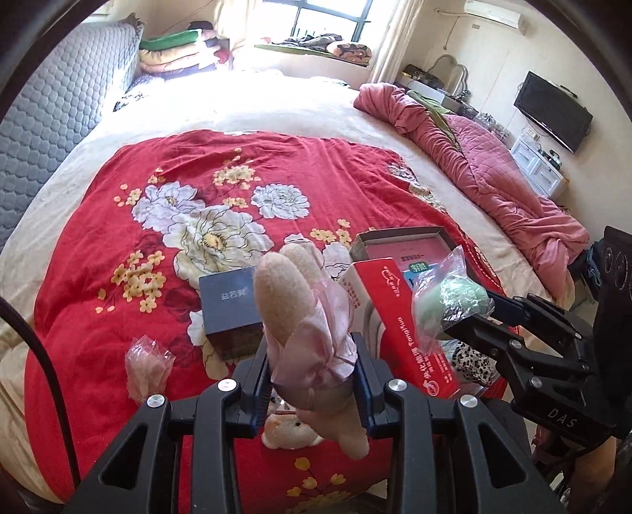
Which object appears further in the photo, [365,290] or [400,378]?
[365,290]

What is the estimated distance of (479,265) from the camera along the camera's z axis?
451mm

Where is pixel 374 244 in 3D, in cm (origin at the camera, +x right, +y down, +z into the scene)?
(10.1, -5.4, 39.5)

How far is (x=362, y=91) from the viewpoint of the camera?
90.9 centimetres

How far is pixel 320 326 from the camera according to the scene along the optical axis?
83mm

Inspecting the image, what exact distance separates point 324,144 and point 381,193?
0.25m

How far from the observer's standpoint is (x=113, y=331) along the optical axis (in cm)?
21.9

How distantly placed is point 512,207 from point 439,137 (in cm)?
40.2

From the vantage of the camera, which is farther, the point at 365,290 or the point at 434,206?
the point at 434,206

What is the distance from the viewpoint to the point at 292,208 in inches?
16.58

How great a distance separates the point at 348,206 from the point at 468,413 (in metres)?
0.44

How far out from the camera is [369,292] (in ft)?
0.79

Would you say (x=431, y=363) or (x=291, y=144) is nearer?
(x=431, y=363)

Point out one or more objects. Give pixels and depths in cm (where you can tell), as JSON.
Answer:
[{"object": "pink dress", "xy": [322, 359], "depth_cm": 8.3}, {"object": "red floral quilt", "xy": [198, 178], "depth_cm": 42.2}, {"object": "clear bag", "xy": [146, 364]}, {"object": "dark blue box", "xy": [229, 308], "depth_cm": 22.7}, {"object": "rumpled pink blanket", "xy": [494, 174], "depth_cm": 63.9}]

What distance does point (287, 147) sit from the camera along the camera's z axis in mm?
547

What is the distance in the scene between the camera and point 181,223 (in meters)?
0.35

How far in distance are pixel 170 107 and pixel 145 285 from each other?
0.82m

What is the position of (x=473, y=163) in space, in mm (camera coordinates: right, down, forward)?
(606, -429, 701)
